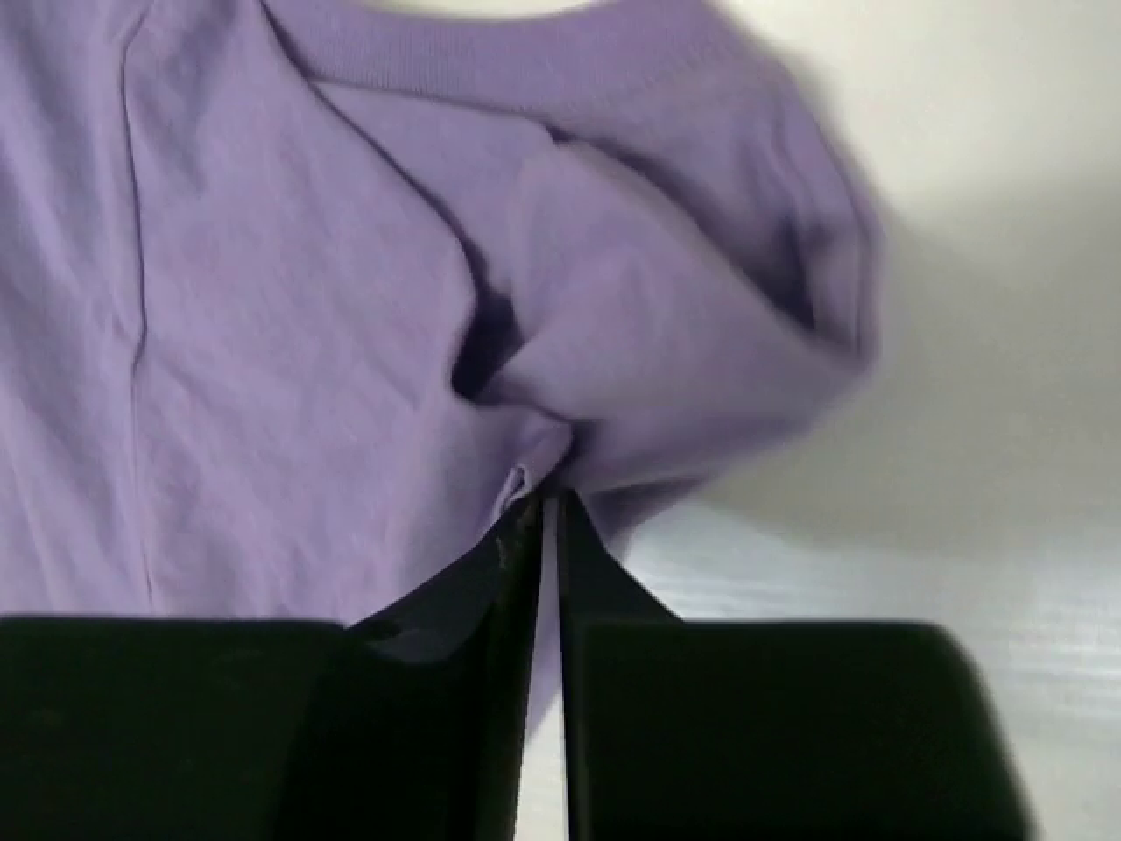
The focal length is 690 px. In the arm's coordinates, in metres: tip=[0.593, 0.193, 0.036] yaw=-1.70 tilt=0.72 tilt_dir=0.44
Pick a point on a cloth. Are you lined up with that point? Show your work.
Cloth: pixel (356, 275)
Going straight down, the gripper lands at: (570, 487)
Error right in the image ≈ -0.060 m
Error up in the image ≈ 0.046 m
Image right, in the arm's axes = (cos(yaw), sin(yaw)) = (cos(-1.70), sin(-1.70)) = (-0.129, -0.992)
Image up, in the arm's axes = (-sin(yaw), cos(yaw)) = (0.992, -0.129)
Move = error right × image right + error up × image up = -0.060 × (-0.129, -0.992) + 0.046 × (0.992, -0.129) = (0.053, 0.054) m
New position = tip + move = (0.593, 0.193) + (0.053, 0.054) = (0.646, 0.247) m
Length of the move = √(0.053² + 0.054²) = 0.076 m
Lined up (within 0.02 m)? 0.076 ≥ 0.02, so no
